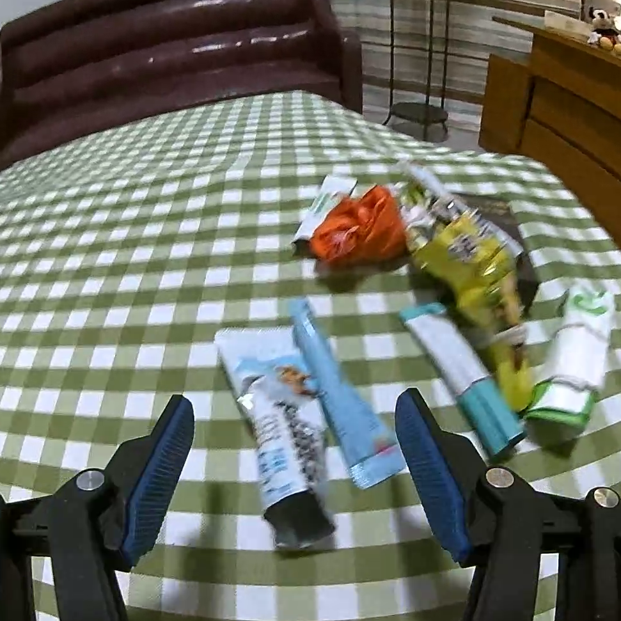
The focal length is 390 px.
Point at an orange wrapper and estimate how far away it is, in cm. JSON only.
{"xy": [364, 229], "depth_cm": 20.2}
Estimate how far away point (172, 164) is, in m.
0.372
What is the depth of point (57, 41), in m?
1.454
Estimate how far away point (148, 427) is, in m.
0.155
